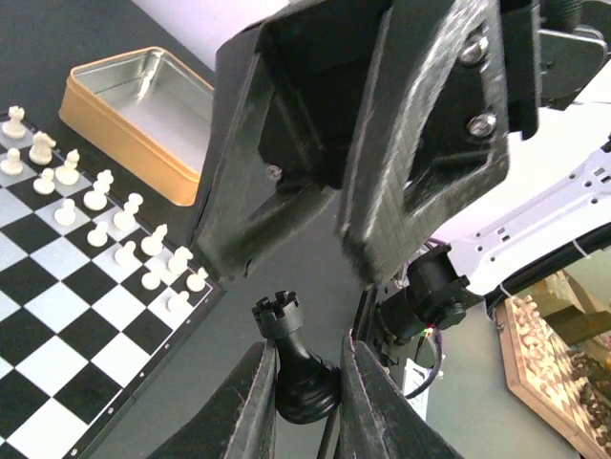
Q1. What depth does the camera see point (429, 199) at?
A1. Its depth is about 8.7 cm.

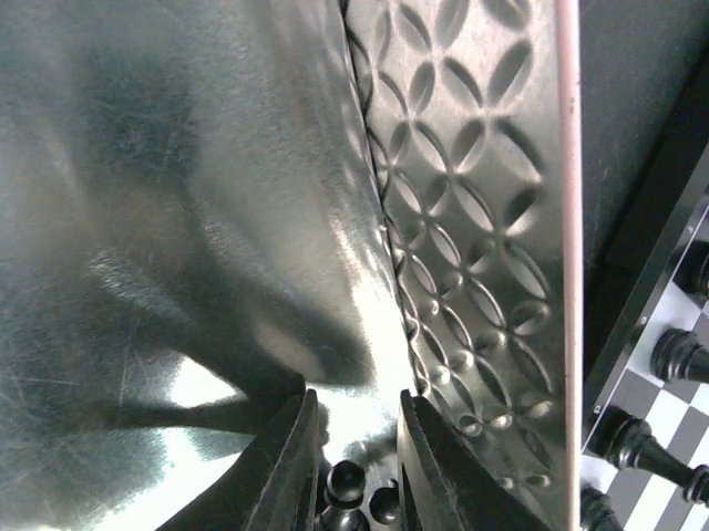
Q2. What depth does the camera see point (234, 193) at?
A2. Its depth is about 7.8 cm.

